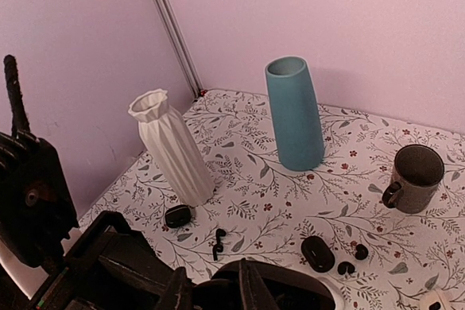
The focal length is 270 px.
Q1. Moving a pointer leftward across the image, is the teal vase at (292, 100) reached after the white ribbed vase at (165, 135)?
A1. no

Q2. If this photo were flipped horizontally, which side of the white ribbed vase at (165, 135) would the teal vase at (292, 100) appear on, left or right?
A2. left

